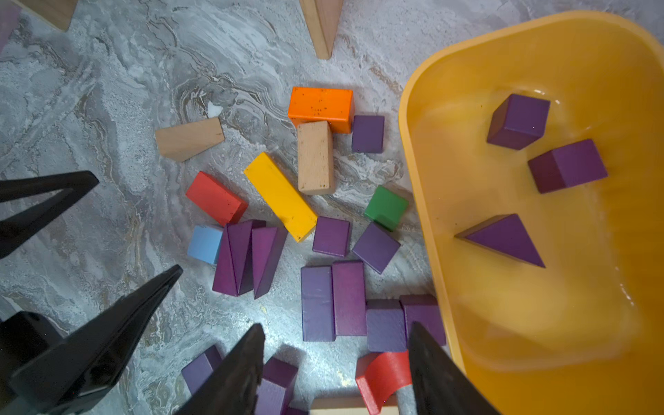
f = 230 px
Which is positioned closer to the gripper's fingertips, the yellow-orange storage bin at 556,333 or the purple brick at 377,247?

purple brick

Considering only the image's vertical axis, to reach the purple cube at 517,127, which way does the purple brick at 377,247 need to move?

up

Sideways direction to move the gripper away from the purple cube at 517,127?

left

